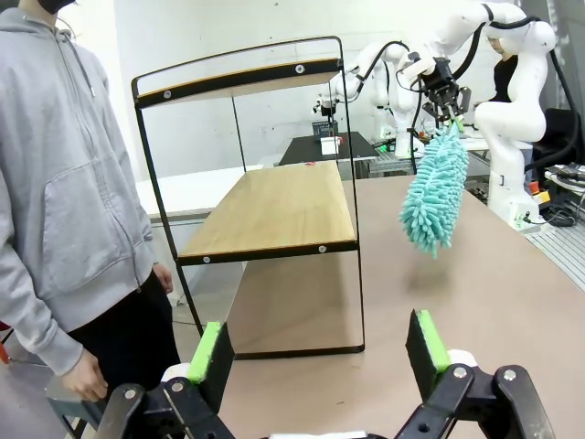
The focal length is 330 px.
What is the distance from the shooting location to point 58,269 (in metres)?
0.426

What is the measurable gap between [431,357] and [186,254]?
307 millimetres

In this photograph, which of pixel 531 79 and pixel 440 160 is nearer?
pixel 440 160

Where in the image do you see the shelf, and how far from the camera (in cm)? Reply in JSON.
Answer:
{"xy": [275, 210], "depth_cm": 45.2}

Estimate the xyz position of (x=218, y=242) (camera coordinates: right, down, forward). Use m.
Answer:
(-0.086, 0.021, 0.377)

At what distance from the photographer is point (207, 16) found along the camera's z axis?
3004 mm

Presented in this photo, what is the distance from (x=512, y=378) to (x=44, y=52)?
0.654m

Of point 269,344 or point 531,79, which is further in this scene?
point 531,79

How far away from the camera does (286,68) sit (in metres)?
0.273

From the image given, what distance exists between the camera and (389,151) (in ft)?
7.332

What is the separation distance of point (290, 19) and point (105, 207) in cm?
333.8

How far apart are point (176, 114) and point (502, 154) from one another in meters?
2.317

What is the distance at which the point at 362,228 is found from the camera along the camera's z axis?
2.453ft

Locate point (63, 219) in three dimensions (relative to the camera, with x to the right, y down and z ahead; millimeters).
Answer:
(-358, -7, 430)

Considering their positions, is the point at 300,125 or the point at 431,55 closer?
the point at 431,55

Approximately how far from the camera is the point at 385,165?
6.497 feet

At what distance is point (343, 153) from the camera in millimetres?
2063

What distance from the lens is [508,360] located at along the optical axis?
1.072ft
